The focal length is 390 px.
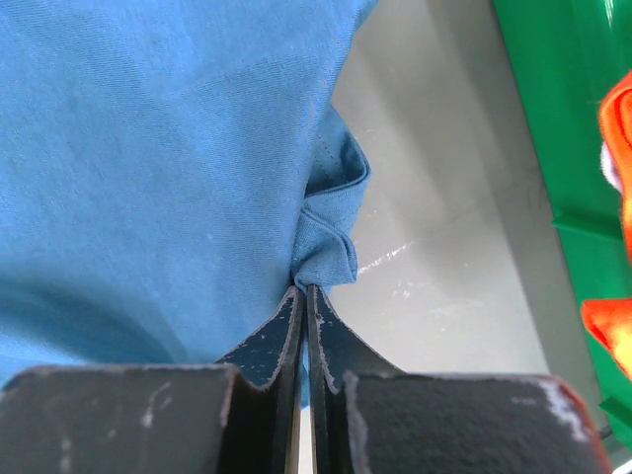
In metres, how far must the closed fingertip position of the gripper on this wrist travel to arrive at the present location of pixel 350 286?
0.037

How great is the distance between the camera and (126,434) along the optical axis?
0.030m

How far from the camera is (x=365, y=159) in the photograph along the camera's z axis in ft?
0.512

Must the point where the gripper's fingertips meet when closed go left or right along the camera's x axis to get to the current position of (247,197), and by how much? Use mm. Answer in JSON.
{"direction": "left", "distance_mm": 23}

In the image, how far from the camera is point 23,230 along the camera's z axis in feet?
0.463

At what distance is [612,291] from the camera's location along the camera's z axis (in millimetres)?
175

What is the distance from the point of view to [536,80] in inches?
6.15

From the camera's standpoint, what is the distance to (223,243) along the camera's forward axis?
158mm

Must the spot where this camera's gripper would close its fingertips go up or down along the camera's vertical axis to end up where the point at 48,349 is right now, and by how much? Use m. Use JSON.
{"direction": "down", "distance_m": 0.023}

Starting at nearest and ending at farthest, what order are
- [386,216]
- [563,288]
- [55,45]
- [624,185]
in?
1. [624,185]
2. [55,45]
3. [386,216]
4. [563,288]

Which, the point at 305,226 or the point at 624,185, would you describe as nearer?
the point at 624,185

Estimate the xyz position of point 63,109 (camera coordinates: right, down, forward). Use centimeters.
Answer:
(-9.0, -4.7, 13.7)

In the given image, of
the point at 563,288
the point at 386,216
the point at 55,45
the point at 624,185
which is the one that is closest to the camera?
the point at 624,185

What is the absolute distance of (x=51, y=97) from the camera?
135 millimetres

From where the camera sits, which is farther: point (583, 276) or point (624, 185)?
point (583, 276)

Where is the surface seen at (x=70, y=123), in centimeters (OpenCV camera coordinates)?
(-8.9, -4.2, 13.8)

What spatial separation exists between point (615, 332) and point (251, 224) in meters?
0.124

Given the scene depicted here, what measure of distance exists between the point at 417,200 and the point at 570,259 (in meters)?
0.089

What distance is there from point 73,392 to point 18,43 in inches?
5.81

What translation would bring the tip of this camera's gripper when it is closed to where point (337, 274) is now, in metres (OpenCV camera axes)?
(0.012, -0.006, 0.008)

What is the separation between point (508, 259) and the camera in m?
0.195

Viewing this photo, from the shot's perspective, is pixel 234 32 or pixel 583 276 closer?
pixel 234 32

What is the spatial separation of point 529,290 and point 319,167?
134 millimetres

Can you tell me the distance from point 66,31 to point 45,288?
0.094 m

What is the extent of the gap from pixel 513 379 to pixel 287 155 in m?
0.127

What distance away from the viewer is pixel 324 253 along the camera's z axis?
0.157 metres

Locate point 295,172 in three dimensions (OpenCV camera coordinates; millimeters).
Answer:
(-8, -26, 150)
